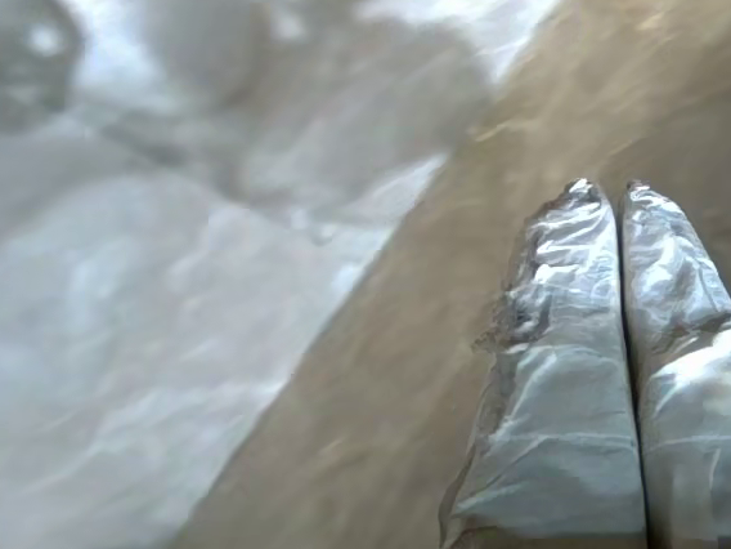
For this image, is the point at x=5, y=409 less than 42 centimetres away from the camera? Return JSON.
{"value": false}
For this image, is the point at x=433, y=168 less than 120 centimetres away from the camera? Return JSON.
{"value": true}
For this image, is the point at x=191, y=117 less than 40 centimetres away from the camera? Return JSON.
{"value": false}
For this image, is the point at x=46, y=361 less than 50 centimetres away from the camera? Return JSON.
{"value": false}
For this image, is the point at x=281, y=170 less than 100 centimetres away from the camera? Return JSON.
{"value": true}
For this image, is the point at x=267, y=204 less than 87 centimetres away from the camera? Return JSON.
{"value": true}
